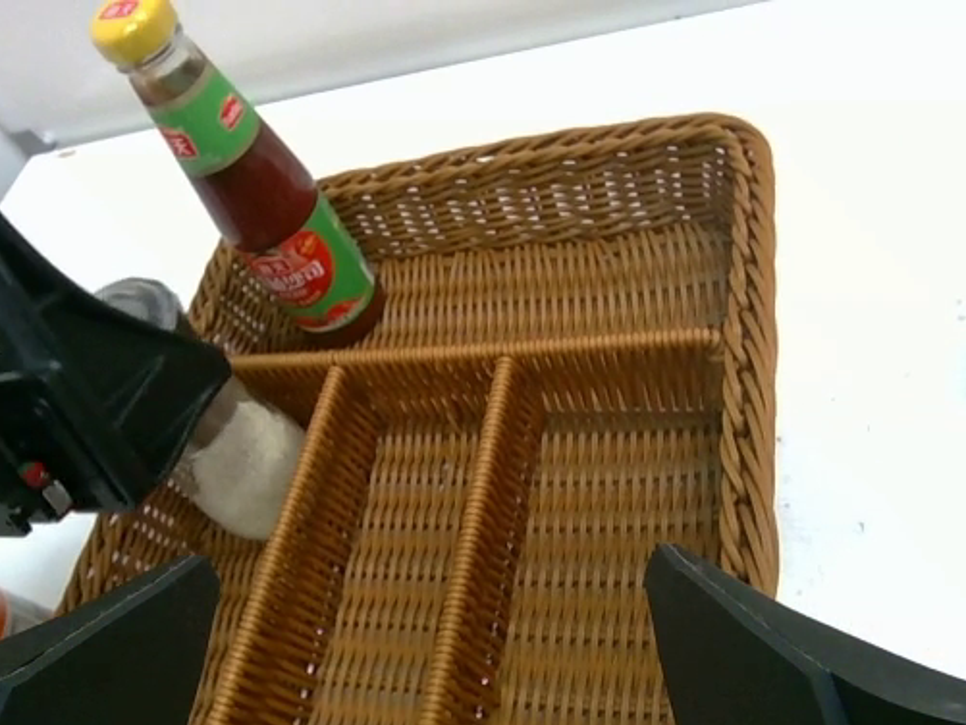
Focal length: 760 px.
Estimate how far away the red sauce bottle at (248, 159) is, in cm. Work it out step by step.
Actual size ≈ 4.3 cm
Opposite edges: (199, 194), (278, 139)
Size in the image = √((278 − 199)² + (194 − 139)²) = 96 px
Distance from the camera = focal length × actual size / size in the image = 760 × 4.3 / 96 = 34.0 cm
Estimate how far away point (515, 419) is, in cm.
31.9
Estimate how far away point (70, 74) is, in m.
0.688
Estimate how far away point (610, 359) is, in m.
0.306
